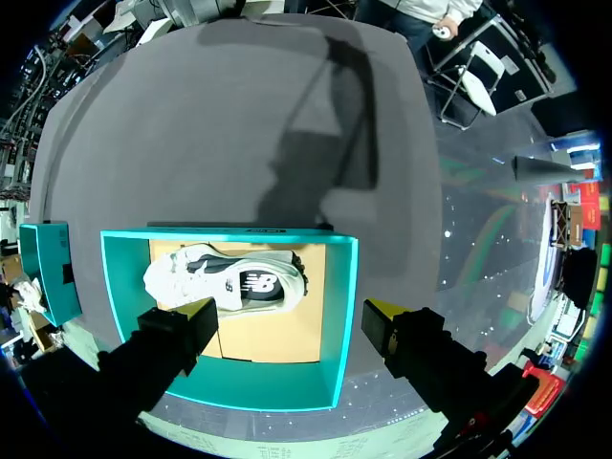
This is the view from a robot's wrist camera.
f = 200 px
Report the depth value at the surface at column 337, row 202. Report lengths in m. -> about 0.364 m
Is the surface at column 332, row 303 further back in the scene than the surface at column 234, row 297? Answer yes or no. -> yes
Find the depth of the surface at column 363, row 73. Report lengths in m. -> about 0.354 m
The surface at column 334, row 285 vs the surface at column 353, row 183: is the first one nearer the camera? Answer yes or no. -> yes
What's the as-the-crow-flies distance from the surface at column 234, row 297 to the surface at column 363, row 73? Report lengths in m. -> about 0.529 m
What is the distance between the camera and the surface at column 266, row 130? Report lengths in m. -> about 0.347 m
